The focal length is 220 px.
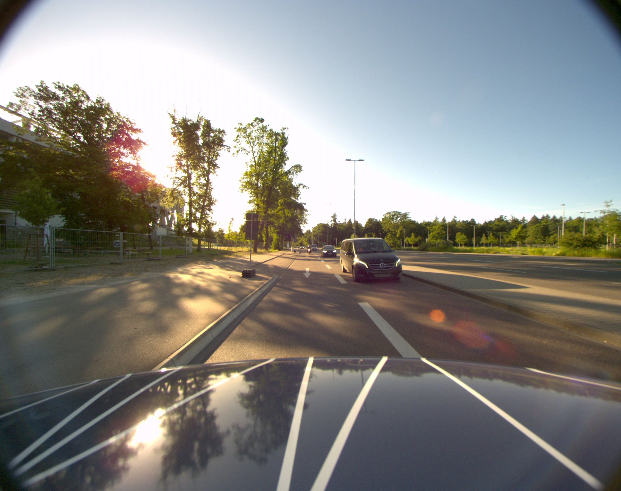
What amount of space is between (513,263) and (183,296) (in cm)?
2105

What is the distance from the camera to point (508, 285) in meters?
8.06

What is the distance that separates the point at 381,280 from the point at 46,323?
32.8 ft

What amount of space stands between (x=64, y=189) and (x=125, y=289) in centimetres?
2624

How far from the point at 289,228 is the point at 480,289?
57.5 metres

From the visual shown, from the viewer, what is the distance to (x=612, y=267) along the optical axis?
42.7ft

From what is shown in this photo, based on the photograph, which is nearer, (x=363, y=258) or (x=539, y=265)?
(x=363, y=258)

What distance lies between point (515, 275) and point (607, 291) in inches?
144

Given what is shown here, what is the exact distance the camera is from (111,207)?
2471 cm

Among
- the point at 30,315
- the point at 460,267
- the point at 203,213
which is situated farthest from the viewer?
the point at 203,213

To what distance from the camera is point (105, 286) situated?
307 inches

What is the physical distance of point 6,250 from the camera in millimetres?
19643

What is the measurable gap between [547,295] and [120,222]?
3726 cm

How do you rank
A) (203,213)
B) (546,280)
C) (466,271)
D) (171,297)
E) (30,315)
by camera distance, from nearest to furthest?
(30,315) → (171,297) → (546,280) → (466,271) → (203,213)

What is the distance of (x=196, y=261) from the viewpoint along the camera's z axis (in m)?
17.6

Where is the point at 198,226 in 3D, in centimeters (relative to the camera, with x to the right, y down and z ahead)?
(-1750, -333, 3374)

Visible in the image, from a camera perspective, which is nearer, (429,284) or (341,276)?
(429,284)

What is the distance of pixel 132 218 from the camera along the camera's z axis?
24.5 metres

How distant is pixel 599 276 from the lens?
9647 millimetres

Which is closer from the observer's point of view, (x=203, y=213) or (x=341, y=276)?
(x=341, y=276)

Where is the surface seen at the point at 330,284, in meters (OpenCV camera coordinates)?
(0.79, 1.58, 9.35)

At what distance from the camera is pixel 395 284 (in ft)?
28.8

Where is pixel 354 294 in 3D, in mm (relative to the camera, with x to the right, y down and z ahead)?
(1452, 1560, 7385)
